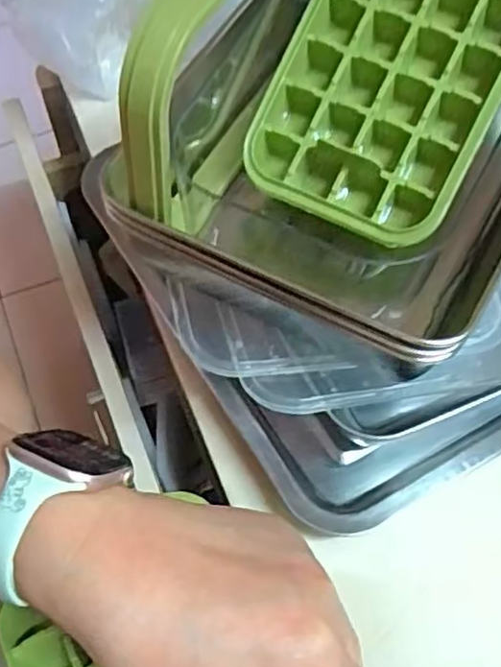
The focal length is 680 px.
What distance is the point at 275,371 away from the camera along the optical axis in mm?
370

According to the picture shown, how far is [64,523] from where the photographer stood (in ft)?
0.740

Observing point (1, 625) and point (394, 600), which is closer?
point (1, 625)

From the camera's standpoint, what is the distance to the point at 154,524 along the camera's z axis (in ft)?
0.787

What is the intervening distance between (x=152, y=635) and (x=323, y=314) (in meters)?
0.170

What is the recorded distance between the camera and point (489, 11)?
0.400 meters

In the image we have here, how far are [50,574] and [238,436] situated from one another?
192 mm

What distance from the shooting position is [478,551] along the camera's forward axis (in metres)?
0.361

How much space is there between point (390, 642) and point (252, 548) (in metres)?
0.146

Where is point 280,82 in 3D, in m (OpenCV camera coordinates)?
(0.016, -0.132, 0.399)

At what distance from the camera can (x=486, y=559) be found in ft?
1.181

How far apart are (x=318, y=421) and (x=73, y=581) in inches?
8.35

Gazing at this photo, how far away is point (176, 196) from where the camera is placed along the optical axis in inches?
15.77

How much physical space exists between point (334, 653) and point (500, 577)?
181 millimetres

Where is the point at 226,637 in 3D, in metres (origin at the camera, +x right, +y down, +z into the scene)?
(-0.008, 0.103, 0.212)

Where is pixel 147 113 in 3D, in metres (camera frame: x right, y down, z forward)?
(-0.045, -0.091, 0.313)

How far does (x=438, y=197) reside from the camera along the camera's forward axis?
0.364m

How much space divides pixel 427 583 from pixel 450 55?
28.4 cm

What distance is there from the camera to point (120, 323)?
2.121ft
